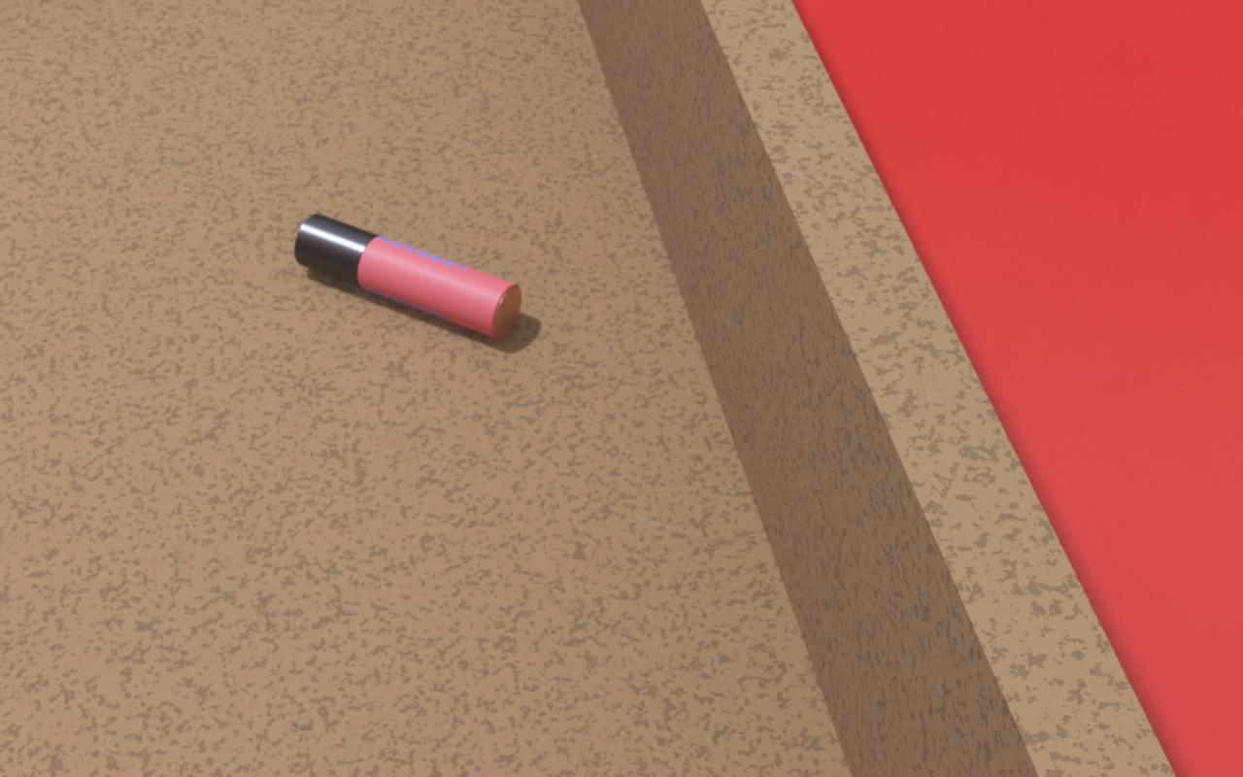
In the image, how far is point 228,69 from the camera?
396 millimetres

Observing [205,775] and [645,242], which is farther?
[645,242]

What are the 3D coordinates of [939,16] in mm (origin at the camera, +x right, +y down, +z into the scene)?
(71, -83, 411)

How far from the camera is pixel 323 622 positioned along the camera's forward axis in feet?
0.959

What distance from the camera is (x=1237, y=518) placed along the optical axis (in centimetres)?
30.8

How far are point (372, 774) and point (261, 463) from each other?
0.220 feet

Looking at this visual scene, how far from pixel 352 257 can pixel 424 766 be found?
10.6cm

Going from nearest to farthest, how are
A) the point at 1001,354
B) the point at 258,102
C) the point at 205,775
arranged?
the point at 205,775
the point at 1001,354
the point at 258,102

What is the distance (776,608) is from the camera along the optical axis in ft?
0.961

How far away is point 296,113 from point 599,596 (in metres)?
0.143

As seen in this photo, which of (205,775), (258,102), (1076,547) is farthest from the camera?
(258,102)

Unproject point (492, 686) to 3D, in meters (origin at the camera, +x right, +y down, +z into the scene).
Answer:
(-0.020, 0.046, 0.283)

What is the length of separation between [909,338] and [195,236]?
0.175 metres

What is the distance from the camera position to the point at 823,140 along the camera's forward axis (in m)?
0.261

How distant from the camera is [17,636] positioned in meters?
0.291

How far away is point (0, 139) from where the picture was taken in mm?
380

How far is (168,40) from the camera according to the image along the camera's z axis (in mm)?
404

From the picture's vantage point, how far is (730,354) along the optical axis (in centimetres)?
30.8

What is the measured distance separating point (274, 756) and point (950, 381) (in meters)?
0.119

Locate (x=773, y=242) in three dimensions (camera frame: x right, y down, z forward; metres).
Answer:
(0.022, -0.021, 0.264)

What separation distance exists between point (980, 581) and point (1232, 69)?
0.229 meters

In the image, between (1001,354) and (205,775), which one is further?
(1001,354)
